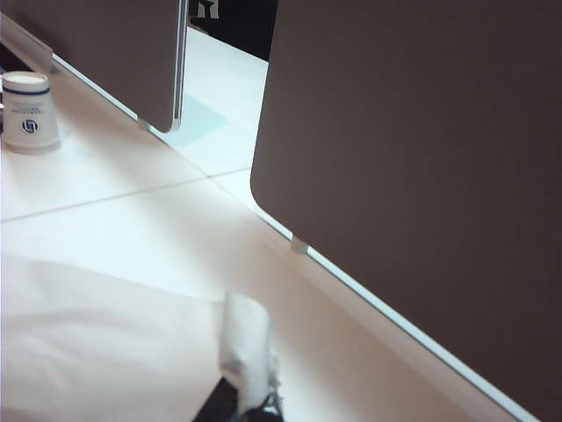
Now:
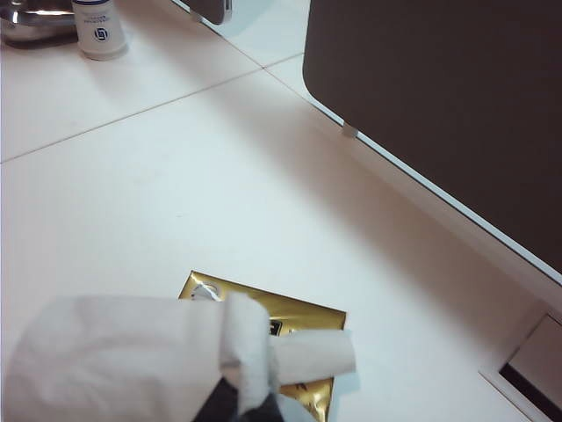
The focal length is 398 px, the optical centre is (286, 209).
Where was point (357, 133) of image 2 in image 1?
[308, 248]
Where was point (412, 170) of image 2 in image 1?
[367, 293]
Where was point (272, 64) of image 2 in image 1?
[219, 175]
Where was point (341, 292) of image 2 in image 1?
out of view
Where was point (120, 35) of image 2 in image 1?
[53, 131]
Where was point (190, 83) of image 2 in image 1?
[126, 185]
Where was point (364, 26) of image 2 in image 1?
[318, 139]
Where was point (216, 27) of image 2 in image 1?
[163, 136]
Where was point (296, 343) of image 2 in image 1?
out of view
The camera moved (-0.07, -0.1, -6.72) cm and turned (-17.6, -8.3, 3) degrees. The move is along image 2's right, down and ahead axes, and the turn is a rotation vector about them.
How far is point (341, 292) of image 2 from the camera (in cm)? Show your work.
Same point in image 1: out of view, so can't triangulate
Estimated depth ≈ 39.3 cm
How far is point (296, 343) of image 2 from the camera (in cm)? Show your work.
Same point in image 1: out of view, so can't triangulate
Estimated depth ≈ 26.3 cm
